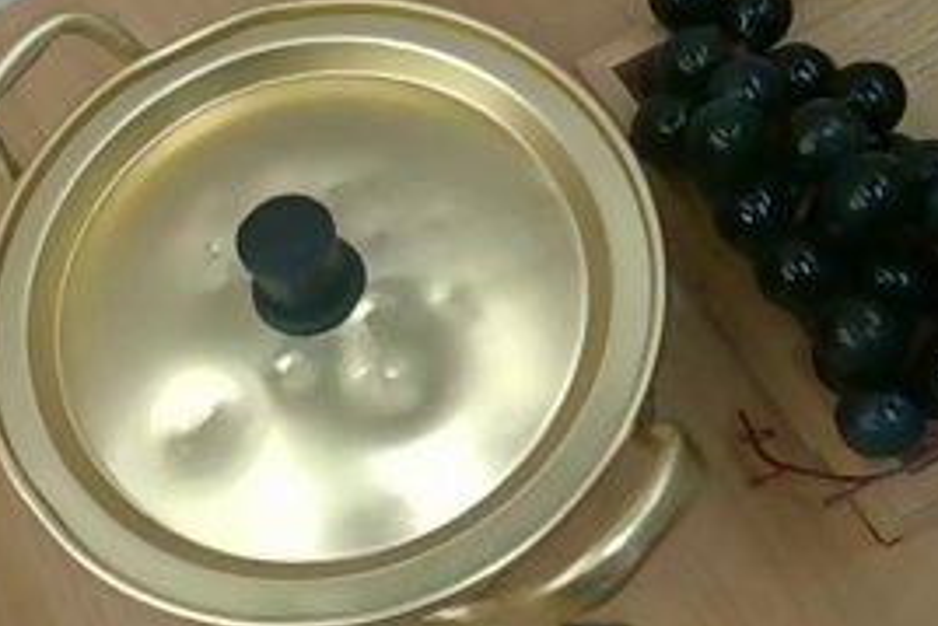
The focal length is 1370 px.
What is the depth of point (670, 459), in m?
0.279
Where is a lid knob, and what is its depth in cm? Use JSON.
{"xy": [306, 271], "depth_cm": 30.6}
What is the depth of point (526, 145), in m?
0.342
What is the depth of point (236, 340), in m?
0.329
